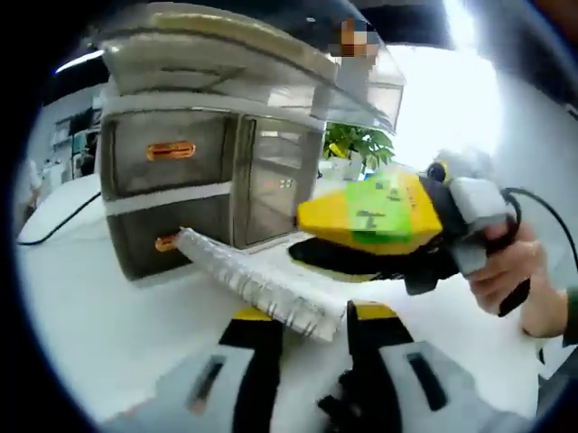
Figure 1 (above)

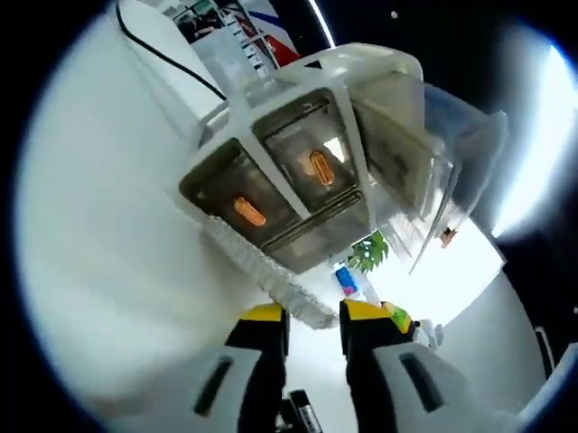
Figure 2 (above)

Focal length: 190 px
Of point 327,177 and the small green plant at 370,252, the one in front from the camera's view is point 327,177.
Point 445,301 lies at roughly 167.4 cm from the camera.
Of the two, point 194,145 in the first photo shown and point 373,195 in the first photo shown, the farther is point 194,145 in the first photo shown.
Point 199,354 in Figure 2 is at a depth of 6.8 cm.
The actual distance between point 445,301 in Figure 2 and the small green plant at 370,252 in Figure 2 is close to 174.3 cm.
